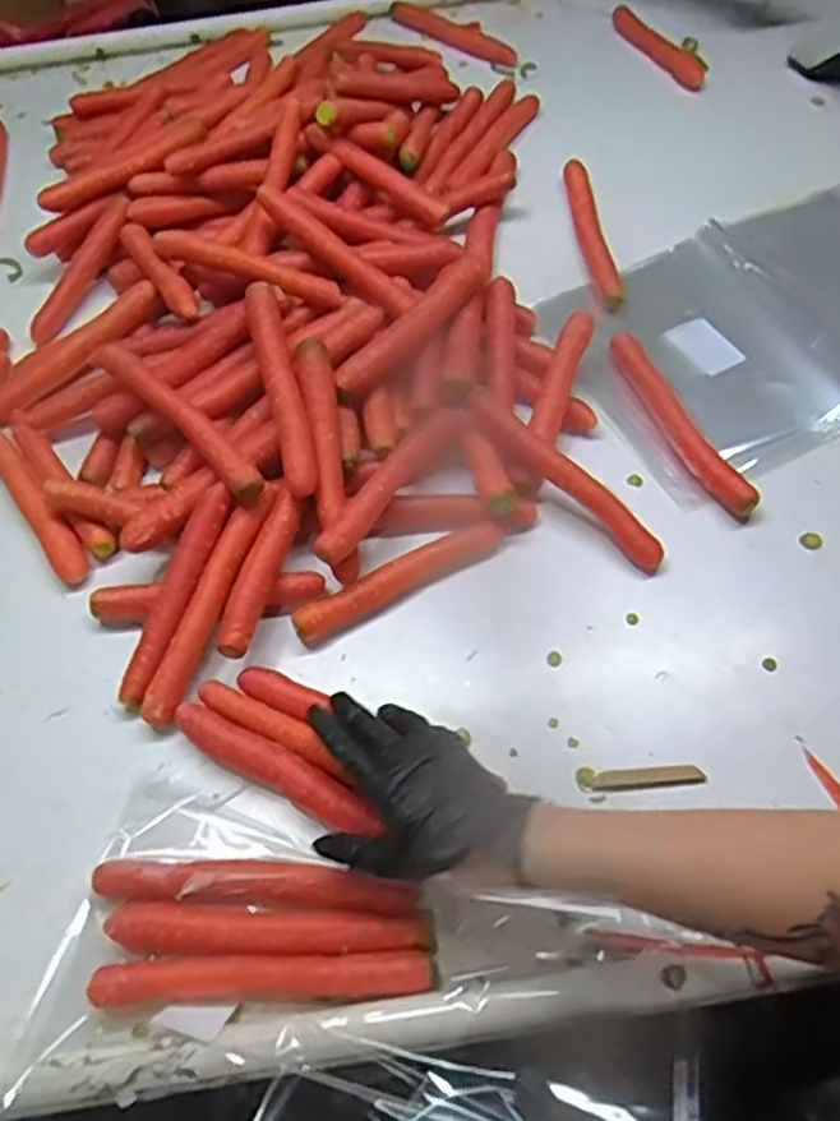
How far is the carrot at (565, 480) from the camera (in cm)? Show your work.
Edges: (470, 393), (661, 564)
Actual span ≈ 19.4 cm
Span in pixels = √((661 - 470)² + (564 - 393)²) = 256 px
Focal length ≈ 820 px
Distance from the camera = focal length · actual span / span in pixels = 820 · 19.4 / 256 = 62.1 cm
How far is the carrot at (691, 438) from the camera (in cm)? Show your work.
Edges: (610, 341), (751, 516)
Actual span ≈ 18.6 cm
Span in pixels = √((751 - 610)² + (516 - 341)²) = 225 px
Distance from the camera = focal length · actual span / span in pixels = 820 · 18.6 / 225 = 67.8 cm
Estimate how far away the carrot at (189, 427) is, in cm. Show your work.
Edges: (103, 347), (258, 494)
Actual span ≈ 16.8 cm
Span in pixels = √((258 - 103)² + (494 - 347)²) = 214 px
Distance from the camera = focal length · actual span / span in pixels = 820 · 16.8 / 214 = 64.4 cm
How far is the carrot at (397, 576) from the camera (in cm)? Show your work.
Edges: (295, 633), (500, 526)
Actual span ≈ 17.4 cm
Span in pixels = √((500 - 295)² + (633 - 526)²) = 231 px
Distance from the camera = focal length · actual span / span in pixels = 820 · 17.4 / 231 = 61.8 cm
